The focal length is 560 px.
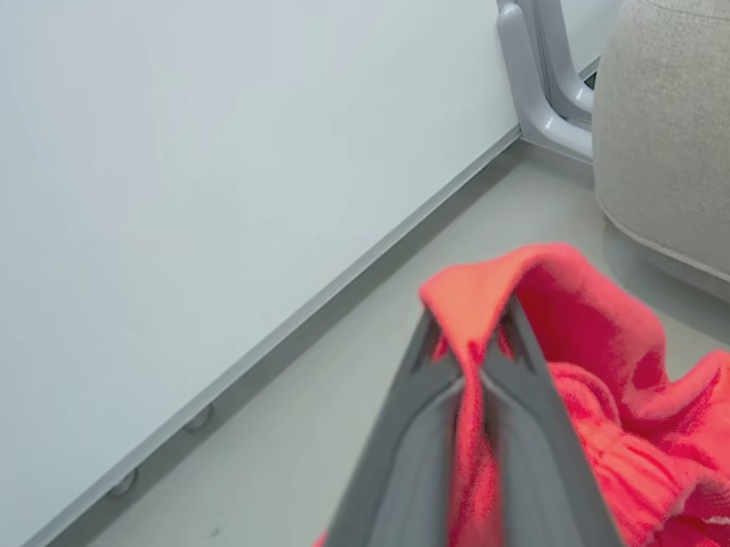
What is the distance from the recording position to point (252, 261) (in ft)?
2.007

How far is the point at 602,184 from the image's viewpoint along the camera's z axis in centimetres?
51.7

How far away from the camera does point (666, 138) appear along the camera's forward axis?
41.0 cm

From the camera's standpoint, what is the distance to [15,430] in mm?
543

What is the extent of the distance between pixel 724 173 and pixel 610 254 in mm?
278

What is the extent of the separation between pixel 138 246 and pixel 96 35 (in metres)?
0.176

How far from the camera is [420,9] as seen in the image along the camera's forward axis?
1.969 ft

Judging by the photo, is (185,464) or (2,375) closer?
(2,375)

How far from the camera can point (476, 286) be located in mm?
105

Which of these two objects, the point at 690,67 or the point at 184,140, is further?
the point at 184,140

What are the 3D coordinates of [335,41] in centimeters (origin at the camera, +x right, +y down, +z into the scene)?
(-2.6, -22.7, 56.2)

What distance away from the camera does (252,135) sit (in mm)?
557

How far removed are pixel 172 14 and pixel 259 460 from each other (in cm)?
46.6

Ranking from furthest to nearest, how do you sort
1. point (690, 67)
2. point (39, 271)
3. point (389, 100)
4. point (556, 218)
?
point (556, 218)
point (389, 100)
point (39, 271)
point (690, 67)

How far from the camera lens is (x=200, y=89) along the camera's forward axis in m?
0.515

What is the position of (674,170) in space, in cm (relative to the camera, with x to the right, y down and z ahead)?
(25.1, -8.6, 41.9)

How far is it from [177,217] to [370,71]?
0.802 ft
